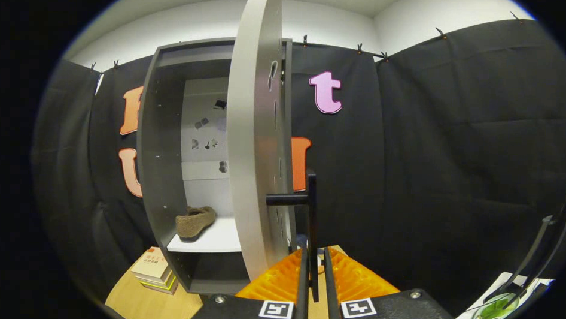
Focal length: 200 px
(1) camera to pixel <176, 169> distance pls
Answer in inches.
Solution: roughly 8.5 inches
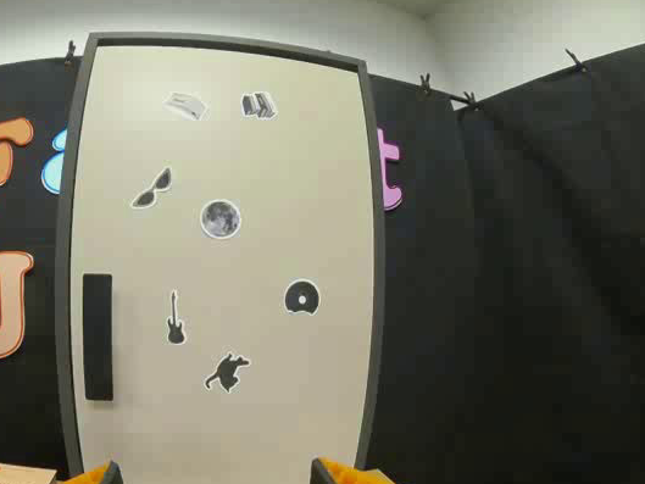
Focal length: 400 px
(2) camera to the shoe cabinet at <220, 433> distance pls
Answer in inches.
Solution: roughly 15.2 inches
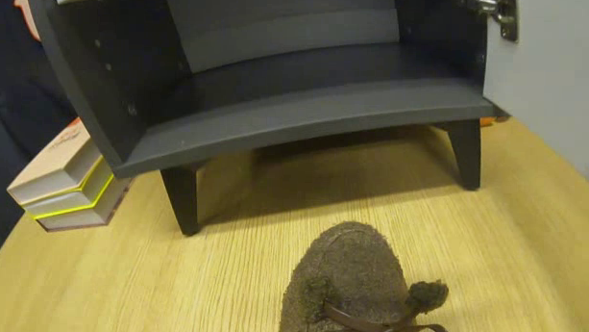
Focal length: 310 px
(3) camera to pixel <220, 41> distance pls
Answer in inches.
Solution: roughly 7.2 inches
